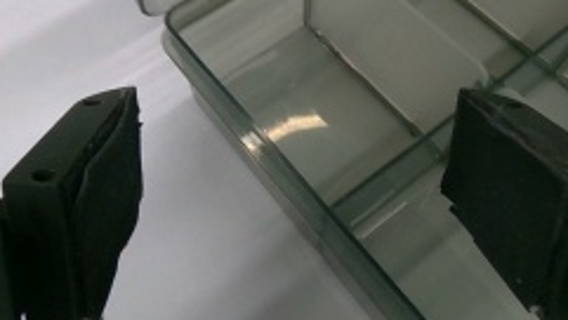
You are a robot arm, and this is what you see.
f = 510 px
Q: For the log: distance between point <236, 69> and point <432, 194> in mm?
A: 72mm
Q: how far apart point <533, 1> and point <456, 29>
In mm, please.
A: 27mm
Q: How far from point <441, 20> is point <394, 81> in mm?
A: 43mm
